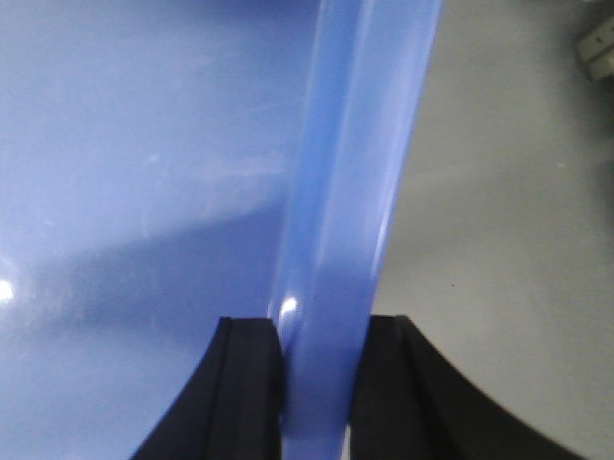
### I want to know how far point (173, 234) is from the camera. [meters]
0.177

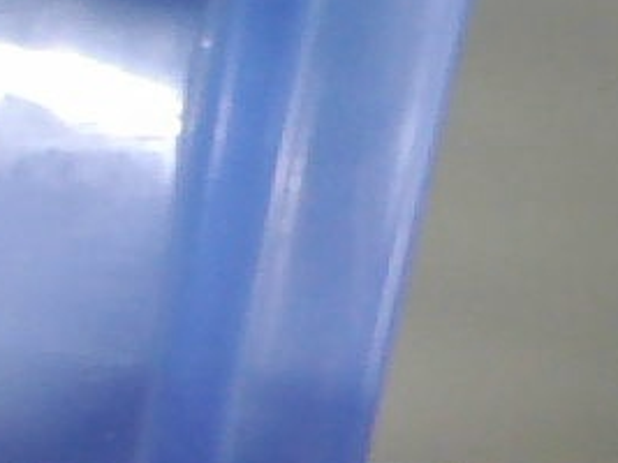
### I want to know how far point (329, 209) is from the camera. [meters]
0.102

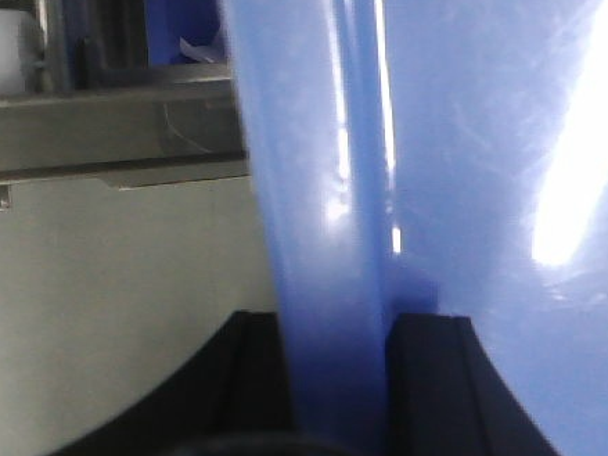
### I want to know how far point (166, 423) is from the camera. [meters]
0.079

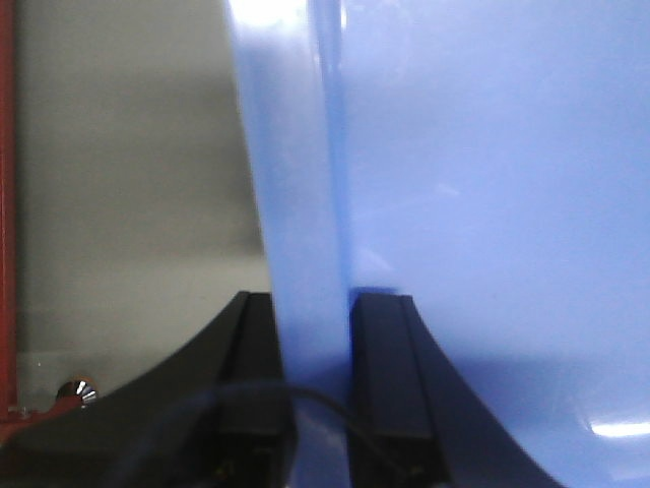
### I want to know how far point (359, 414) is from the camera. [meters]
0.078

